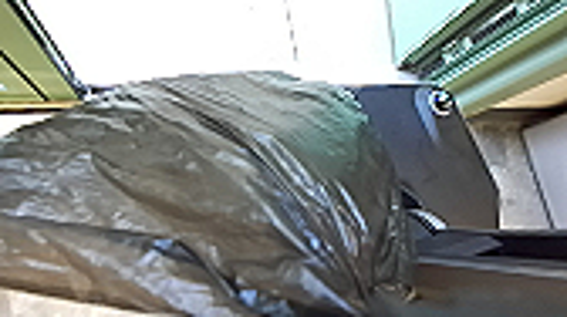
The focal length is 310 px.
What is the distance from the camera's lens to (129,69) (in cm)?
78.2

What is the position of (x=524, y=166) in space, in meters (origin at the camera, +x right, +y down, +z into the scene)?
(0.902, 0.032, 1.145)

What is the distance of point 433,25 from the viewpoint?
94.7 cm

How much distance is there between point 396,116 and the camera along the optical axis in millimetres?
586

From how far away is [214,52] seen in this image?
0.87 metres

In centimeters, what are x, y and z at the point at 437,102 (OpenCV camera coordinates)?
(30.7, -11.2, 61.3)

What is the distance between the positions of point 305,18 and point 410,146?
0.58 m

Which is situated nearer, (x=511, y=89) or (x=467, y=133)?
(x=467, y=133)

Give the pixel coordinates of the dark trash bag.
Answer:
[214,183]

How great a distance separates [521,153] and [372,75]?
25.34 inches

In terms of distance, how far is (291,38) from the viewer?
924 mm

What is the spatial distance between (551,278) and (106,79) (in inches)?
36.04

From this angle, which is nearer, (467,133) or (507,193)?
(467,133)

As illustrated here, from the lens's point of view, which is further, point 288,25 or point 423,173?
point 288,25

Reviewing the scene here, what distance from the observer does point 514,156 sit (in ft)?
3.68

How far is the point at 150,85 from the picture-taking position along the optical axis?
0.23m

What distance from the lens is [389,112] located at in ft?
1.92

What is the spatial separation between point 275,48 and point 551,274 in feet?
2.91
